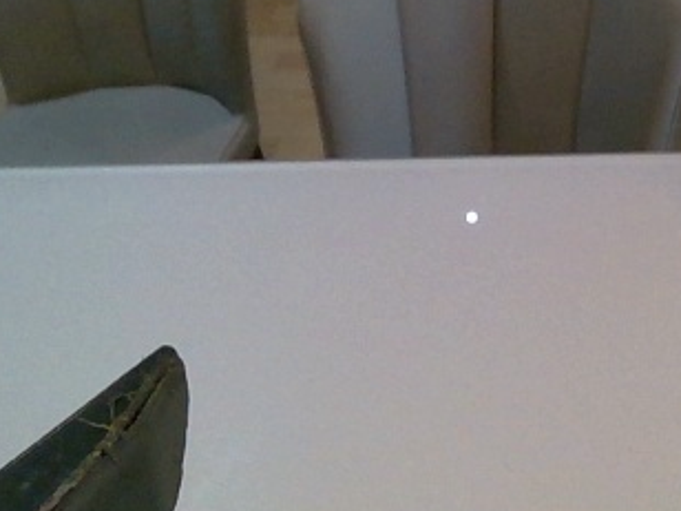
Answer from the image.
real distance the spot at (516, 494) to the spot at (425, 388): 10cm
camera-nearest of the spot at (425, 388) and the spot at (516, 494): the spot at (516, 494)
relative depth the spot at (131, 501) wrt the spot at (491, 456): -44cm
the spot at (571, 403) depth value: 55cm
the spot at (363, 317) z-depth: 64cm
